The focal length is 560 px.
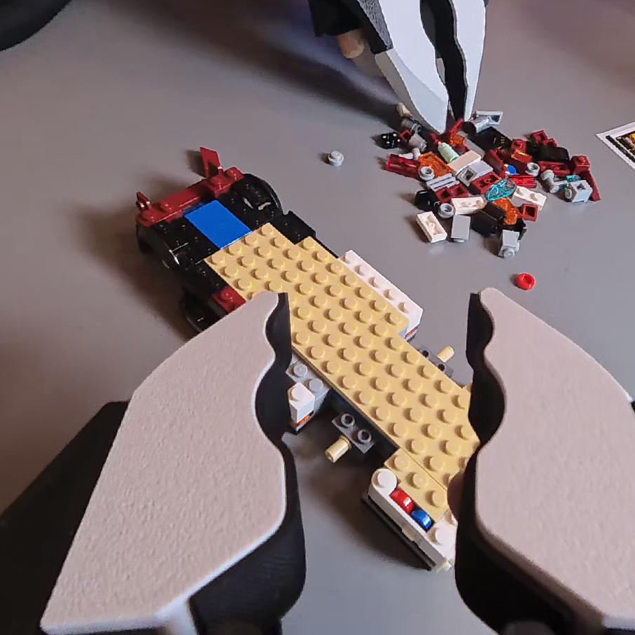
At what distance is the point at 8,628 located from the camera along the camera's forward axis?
0.211 feet

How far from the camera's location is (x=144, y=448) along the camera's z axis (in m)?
0.086

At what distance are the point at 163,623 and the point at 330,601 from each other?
123mm

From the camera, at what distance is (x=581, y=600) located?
0.059 metres

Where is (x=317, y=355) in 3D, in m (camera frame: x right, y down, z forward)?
(0.002, 0.014, 0.199)

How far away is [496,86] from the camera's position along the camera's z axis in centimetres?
34.1

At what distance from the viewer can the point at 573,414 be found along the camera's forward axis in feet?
0.280

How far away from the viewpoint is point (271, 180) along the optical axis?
28.2cm

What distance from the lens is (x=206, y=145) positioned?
0.294m

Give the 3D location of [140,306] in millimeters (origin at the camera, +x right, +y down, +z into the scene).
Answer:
(-68, -3, 234)

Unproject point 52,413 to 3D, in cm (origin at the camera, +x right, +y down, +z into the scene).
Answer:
(-8.9, 3.4, 20.7)

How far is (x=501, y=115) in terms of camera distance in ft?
1.063

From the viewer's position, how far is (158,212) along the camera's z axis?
0.768 feet
